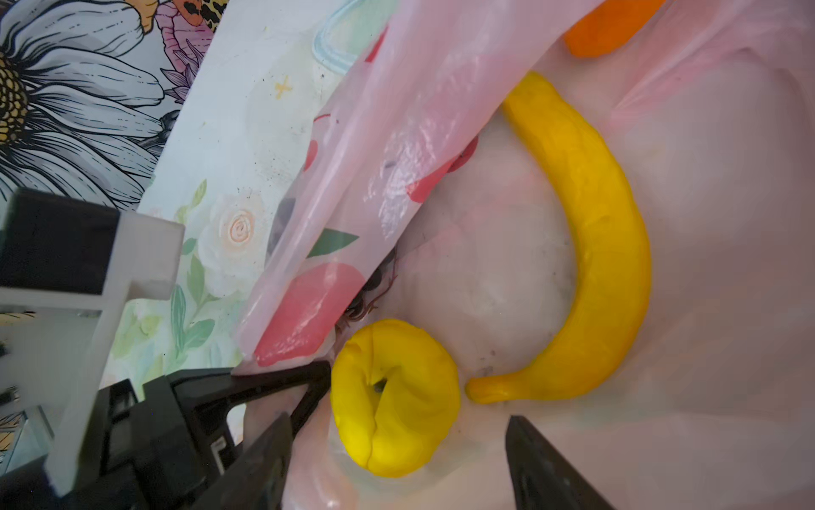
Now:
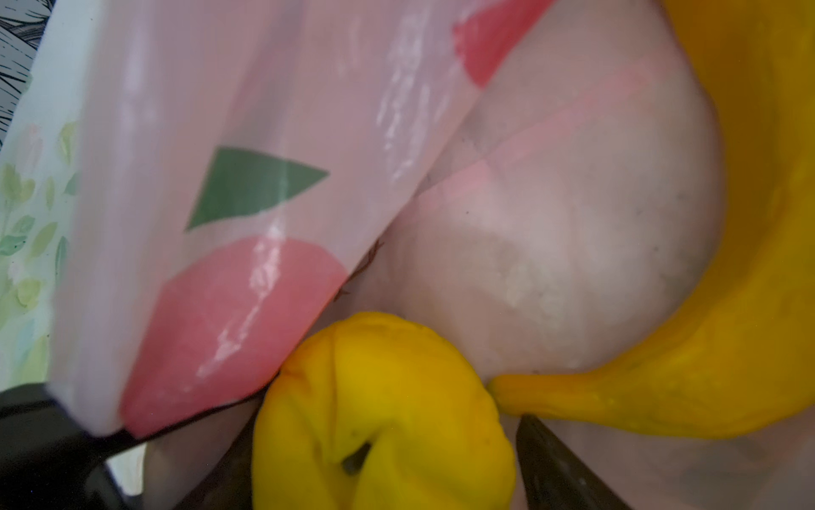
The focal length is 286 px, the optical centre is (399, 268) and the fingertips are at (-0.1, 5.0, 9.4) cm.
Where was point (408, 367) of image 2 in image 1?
[409, 341]
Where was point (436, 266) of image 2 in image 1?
[430, 291]
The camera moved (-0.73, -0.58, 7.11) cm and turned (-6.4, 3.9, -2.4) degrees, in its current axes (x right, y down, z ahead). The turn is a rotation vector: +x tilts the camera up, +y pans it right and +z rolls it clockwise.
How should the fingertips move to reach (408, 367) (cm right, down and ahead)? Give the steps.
Match in image 1: (409, 341)
Lens distortion: small
Corrected for the turn = (409, 341) rotated by (6.4, -3.9, 2.4) degrees = (387, 308)
Disparity in y = 308 - 367 = -59 px
Pixels from centre = 308 - 268 = 40 px
Depth = (focal length * move down - pixels from centre * move ahead) / disparity = (286 * (-0.58) - 40 * 7.11) / (-59) = (-165.88 - 284.4) / (-59) = -450.28 / (-59) = 7.6 cm
Right of the camera = (x - centre x) * depth / focal length = (408 - 399) * 7.6 / 286 = 0.2 cm
Down from the camera = (y - centre y) * depth / focal length = (367 - 268) * 7.6 / 286 = 2.6 cm
Offset = (right, down, depth) - fingertips = (0.2, 2.6, 7.6) - (-0.1, 5.0, 9.4) = (0.3, -2.4, -1.8) cm
Would closing now pinch that exact spot? no
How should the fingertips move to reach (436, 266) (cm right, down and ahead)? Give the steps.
Match in image 1: (430, 291)
Lens distortion: small
Corrected for the turn = (430, 291) rotated by (6.4, -3.9, 2.4) degrees = (410, 260)
Disparity in x = 410 - 436 = -26 px
Pixels from centre = 410 - 399 = 11 px
Depth = (focal length * move right - pixels from centre * move ahead) / disparity = (286 * (-0.73) - 11 * 7.11) / (-26) = (-208.78 - 78.21) / (-26) = -286.99 / (-26) = 11.0 cm
Right of the camera = (x - centre x) * depth / focal length = (436 - 399) * 11.0 / 286 = 1.4 cm
Down from the camera = (y - centre y) * depth / focal length = (266 - 268) * 11.0 / 286 = -0.1 cm
Offset = (right, down, depth) - fingertips = (1.4, -0.1, 11.0) - (-0.1, 5.0, 9.4) = (1.5, -5.1, 1.6) cm
Would closing now pinch that exact spot? no
